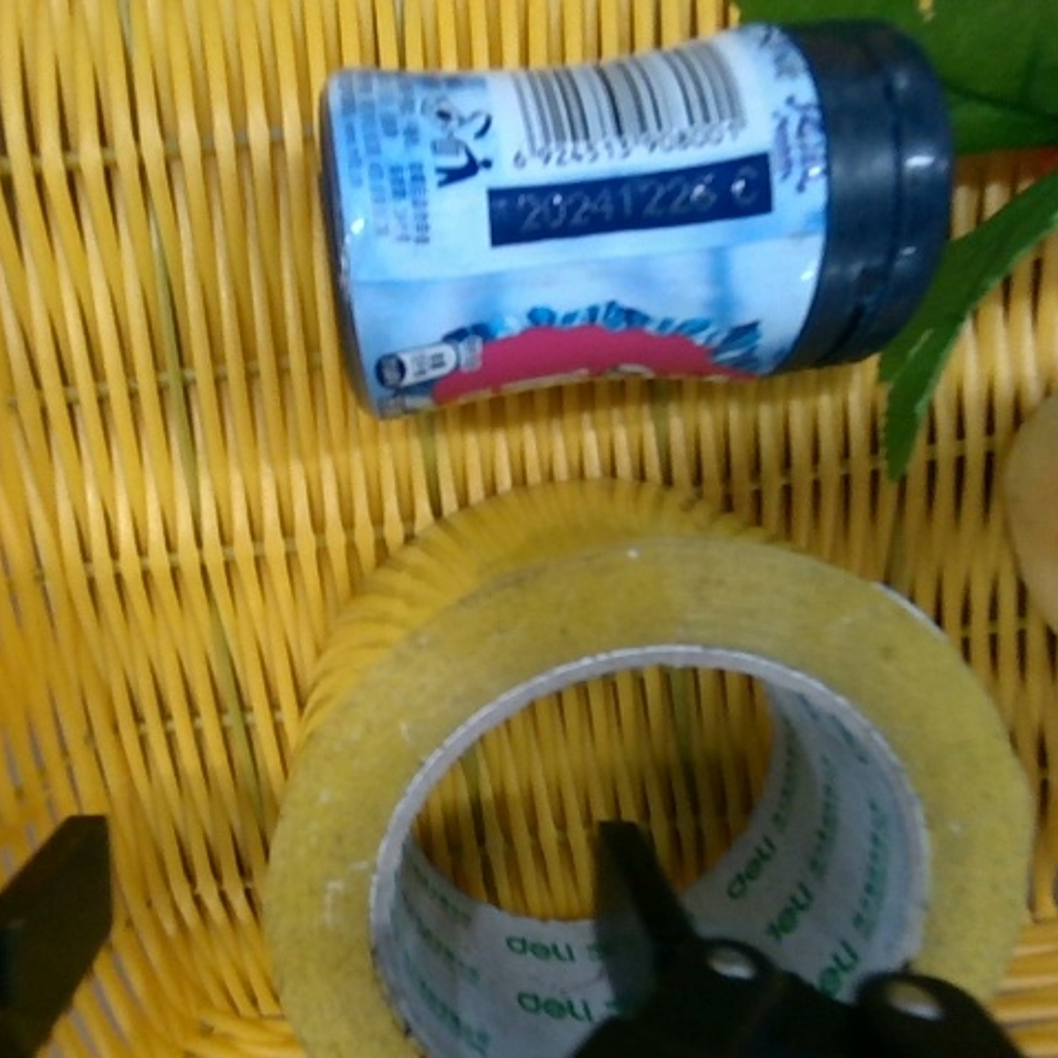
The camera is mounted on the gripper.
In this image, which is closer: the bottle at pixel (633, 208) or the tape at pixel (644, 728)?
The bottle.
